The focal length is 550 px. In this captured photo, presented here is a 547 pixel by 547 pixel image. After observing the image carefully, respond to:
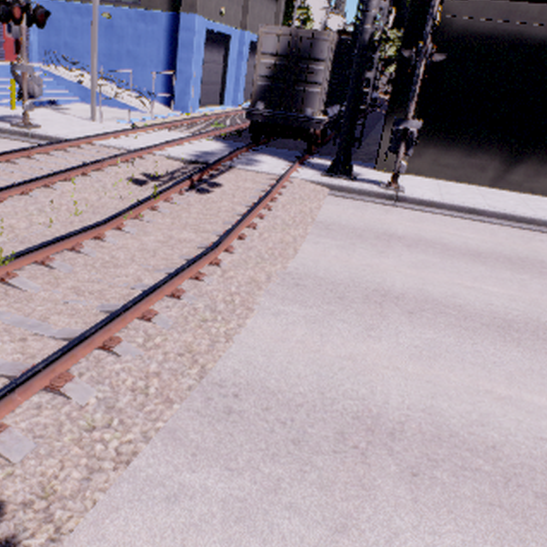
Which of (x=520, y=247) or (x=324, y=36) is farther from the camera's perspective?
(x=324, y=36)

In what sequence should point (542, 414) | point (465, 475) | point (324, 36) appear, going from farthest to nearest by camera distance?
point (324, 36), point (542, 414), point (465, 475)

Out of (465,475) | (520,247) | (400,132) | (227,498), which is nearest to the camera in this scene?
(227,498)

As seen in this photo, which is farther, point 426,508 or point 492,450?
point 492,450

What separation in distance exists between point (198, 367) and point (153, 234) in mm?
4487

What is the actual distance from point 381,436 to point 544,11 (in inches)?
646

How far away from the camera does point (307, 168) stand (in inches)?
698

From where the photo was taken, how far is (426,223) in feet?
45.8

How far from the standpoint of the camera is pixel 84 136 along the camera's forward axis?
55.4 ft

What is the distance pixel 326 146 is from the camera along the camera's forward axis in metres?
23.8

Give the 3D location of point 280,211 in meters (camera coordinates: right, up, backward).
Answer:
(0.12, 1.40, -12.49)

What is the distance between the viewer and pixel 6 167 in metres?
12.8

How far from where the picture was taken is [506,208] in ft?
52.0

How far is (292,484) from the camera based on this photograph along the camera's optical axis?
14.9ft

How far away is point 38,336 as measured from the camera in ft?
19.1

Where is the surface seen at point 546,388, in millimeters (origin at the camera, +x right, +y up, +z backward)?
(3237, -1376, -6794)

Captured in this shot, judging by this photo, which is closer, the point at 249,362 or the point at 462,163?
the point at 249,362

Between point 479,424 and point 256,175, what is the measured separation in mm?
11234

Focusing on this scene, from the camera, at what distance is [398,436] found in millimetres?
5403

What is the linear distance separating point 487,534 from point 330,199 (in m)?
11.5

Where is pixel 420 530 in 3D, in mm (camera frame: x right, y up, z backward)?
(1126, -1987, -4293)

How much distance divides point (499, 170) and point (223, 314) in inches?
568

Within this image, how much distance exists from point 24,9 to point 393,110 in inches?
474
